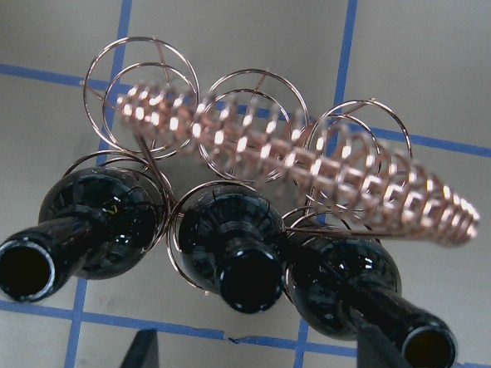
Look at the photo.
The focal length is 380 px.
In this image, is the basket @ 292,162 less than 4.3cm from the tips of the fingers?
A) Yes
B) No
B) No
